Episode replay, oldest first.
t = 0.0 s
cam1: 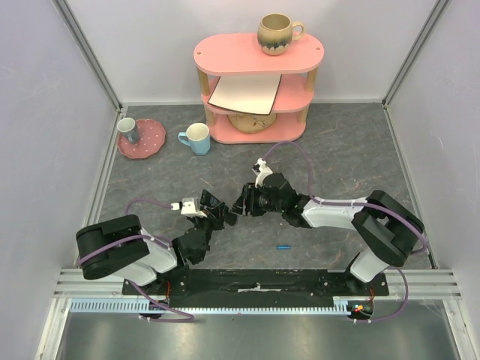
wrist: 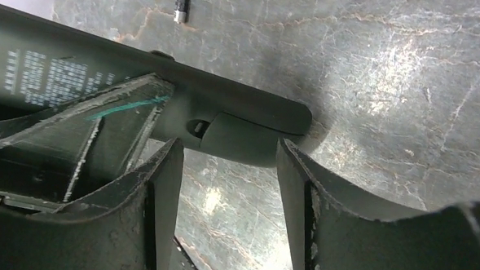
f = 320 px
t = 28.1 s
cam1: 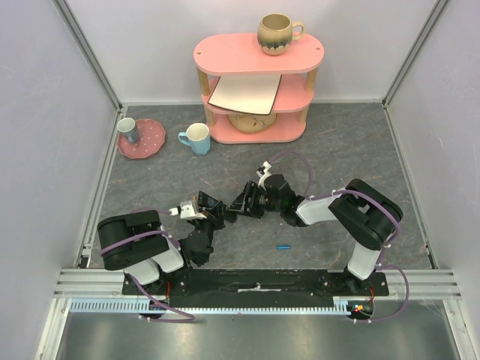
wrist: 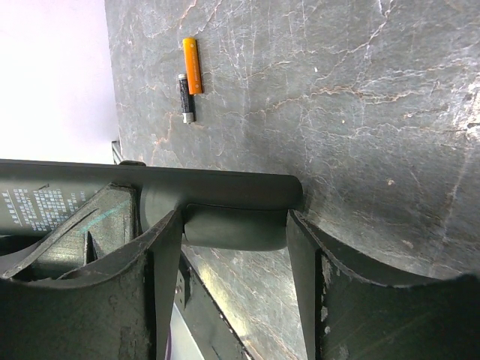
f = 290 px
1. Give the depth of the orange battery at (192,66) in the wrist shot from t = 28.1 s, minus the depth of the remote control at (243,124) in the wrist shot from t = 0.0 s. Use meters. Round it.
0.06 metres
